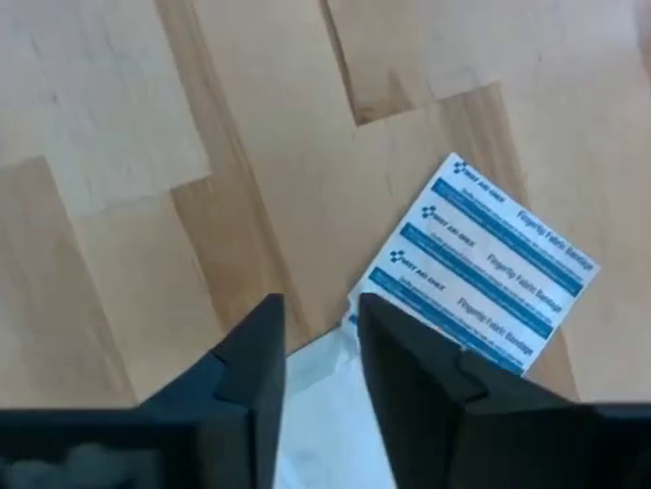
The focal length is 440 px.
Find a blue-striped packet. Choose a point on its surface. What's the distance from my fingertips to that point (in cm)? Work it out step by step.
Where the fingertips would meet: pixel (331, 316), depth ≈ 10.9 cm
Blue-striped packet: pixel (482, 265), depth ≈ 13.3 cm
Ahead = object depth - fingertip depth = 13.3 - 10.9 = 2.4 cm
Right of the fingertips ≈ 4.8 cm
Down from the fingertips ≈ -1.1 cm
Straight-line distance = √(ahead² + right² + down²) = √(2.4² + 4.8² + (-1.1)²) = 5.5 cm
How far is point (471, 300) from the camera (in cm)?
13.4
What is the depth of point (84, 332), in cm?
13.0
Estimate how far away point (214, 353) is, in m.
0.073
